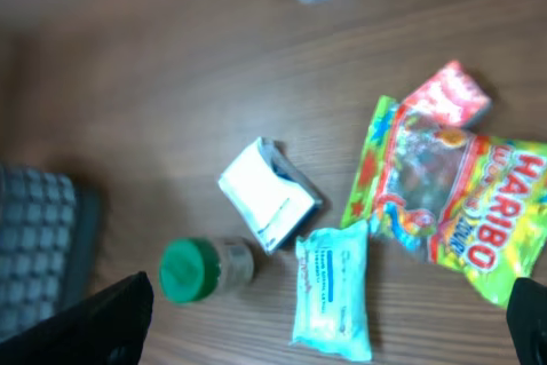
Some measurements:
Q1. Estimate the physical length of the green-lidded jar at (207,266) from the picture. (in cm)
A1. Approximately 9.9 cm

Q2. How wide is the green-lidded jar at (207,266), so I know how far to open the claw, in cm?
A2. Approximately 5.6 cm

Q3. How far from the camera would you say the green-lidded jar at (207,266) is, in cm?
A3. Approximately 36.8 cm

